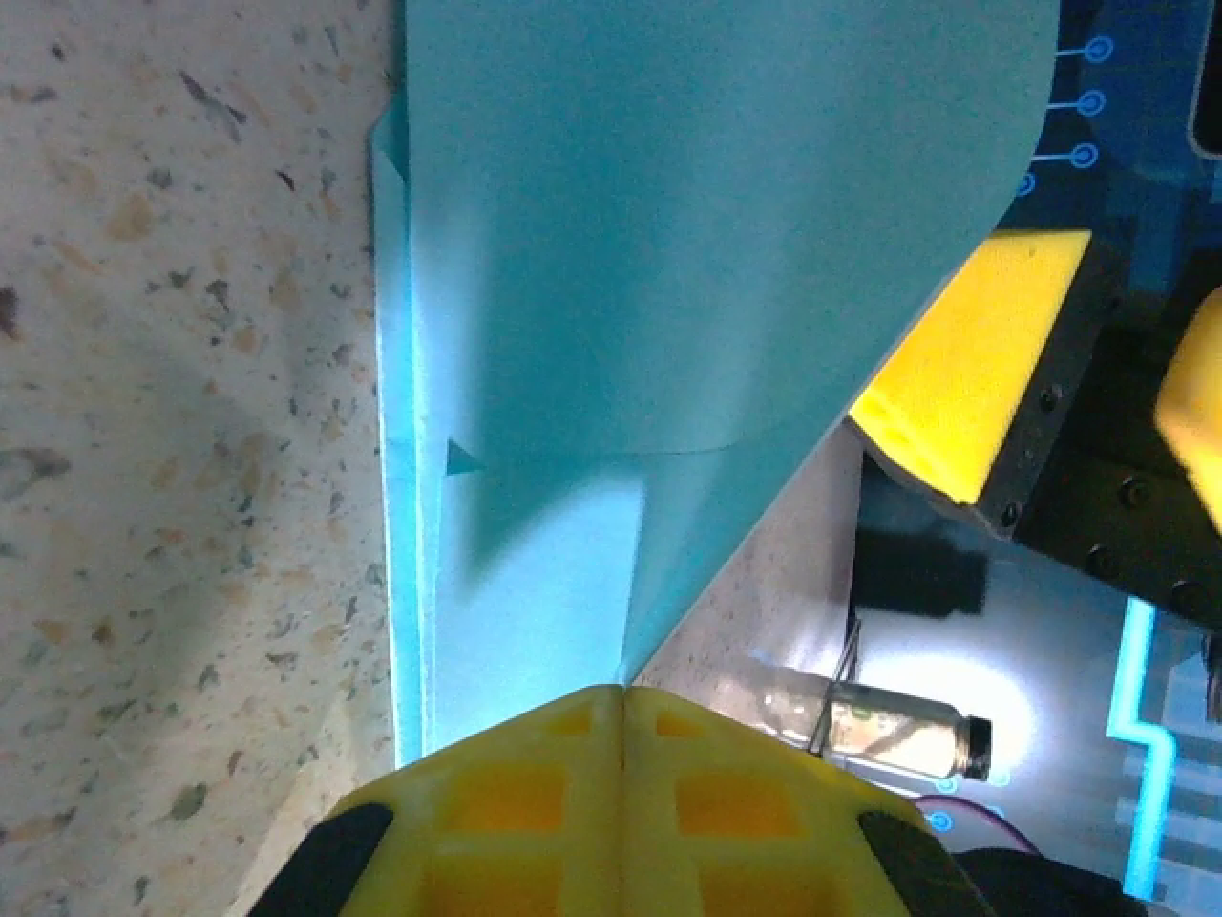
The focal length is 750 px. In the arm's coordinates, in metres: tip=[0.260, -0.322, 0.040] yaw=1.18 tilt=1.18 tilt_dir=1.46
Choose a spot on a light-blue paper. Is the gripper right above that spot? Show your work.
Light-blue paper: pixel (663, 218)
Spot straight below the gripper: (434, 683)
Error right in the picture ≈ 0.029 m
Error up in the picture ≈ 0.064 m
Picture right, in the arm's axes = (cos(yaw), sin(yaw)) = (cos(1.18), sin(1.18)) = (0.381, 0.925)
Picture up, in the arm's axes = (-sin(yaw), cos(yaw)) = (-0.925, 0.381)
Move = error right · picture right + error up · picture up = 0.029 · (0.381, 0.925) + 0.064 · (-0.925, 0.381) = (-0.048, 0.051) m
New position = tip + move = (0.260, -0.322) + (-0.048, 0.051) = (0.212, -0.271) m
Distance to move = √((-0.048)² + 0.051²) = 0.070 m
Lined up (within 0.02 m)? 0.070 ≥ 0.02, so no
